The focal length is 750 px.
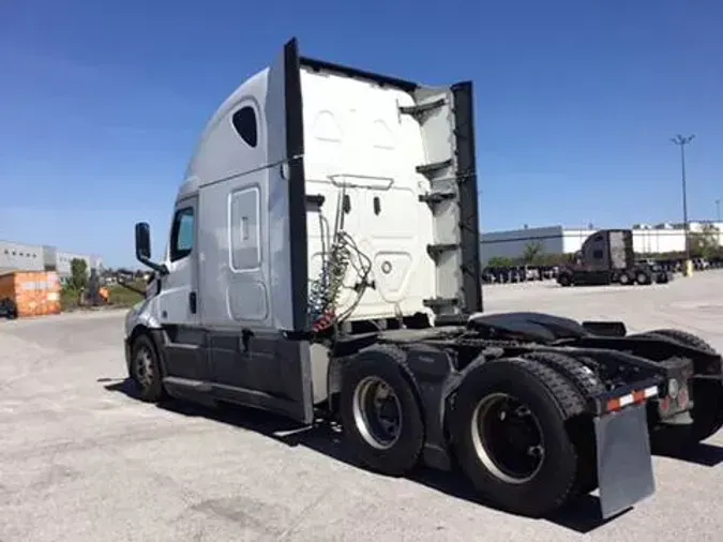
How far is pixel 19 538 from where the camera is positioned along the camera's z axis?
5.18 meters

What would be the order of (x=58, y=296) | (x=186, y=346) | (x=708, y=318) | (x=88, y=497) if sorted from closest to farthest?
(x=88, y=497)
(x=186, y=346)
(x=708, y=318)
(x=58, y=296)

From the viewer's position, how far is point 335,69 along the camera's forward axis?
26.4 ft

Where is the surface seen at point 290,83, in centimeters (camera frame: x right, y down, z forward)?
(-67, -178, 709)

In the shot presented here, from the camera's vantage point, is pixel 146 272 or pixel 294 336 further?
pixel 146 272

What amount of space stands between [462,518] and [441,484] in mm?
880

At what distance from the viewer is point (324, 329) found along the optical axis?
729 centimetres

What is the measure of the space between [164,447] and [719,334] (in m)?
12.6

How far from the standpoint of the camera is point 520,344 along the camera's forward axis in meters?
6.06

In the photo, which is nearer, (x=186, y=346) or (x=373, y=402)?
(x=373, y=402)

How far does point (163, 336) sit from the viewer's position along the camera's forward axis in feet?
32.6

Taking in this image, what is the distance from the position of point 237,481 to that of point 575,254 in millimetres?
51516

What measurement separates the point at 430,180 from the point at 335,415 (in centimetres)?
294

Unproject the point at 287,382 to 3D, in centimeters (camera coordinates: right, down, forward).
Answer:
(-72, 109, 729)

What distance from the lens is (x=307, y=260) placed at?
7.31m

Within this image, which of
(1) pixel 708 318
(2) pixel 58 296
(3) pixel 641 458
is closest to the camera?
(3) pixel 641 458

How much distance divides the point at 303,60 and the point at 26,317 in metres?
40.2

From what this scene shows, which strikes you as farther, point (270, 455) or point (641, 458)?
point (270, 455)

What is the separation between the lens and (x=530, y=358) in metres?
5.37

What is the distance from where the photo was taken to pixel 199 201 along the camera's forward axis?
9023mm

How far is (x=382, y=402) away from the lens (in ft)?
21.8

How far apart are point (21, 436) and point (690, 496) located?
7.19 meters

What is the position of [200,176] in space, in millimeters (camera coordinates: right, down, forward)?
(-1933, -1141, 9000)
